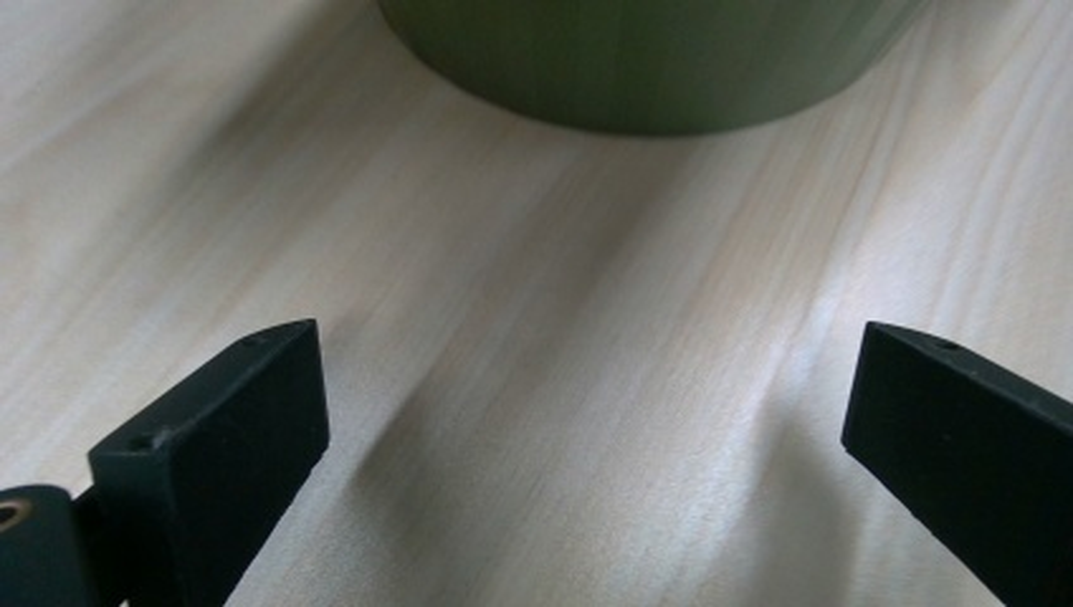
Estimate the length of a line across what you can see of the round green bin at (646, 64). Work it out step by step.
Actual size ≈ 10.9 cm
Edge pixels: (428, 68), (869, 68)
Apparent size = 869 - 428 = 441 px
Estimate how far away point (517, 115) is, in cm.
13.7
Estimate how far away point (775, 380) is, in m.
0.110
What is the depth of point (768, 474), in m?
0.103
